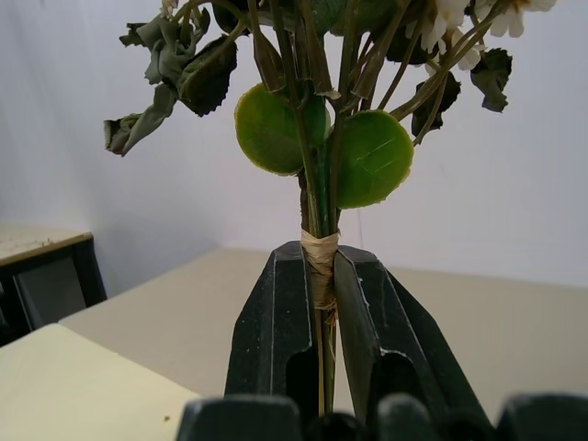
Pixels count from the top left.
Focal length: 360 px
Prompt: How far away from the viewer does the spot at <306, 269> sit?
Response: ~3.2 in

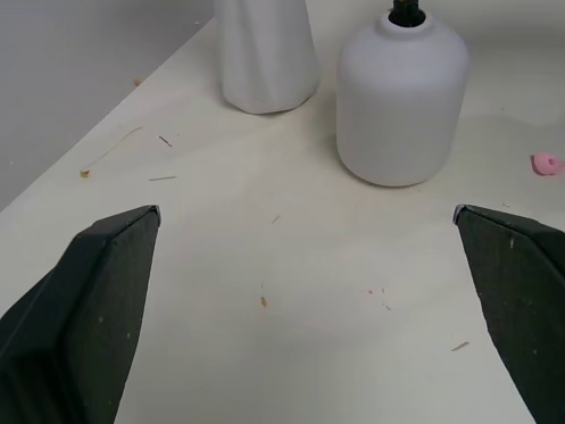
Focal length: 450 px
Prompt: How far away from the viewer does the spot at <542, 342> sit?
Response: ~2.9 in

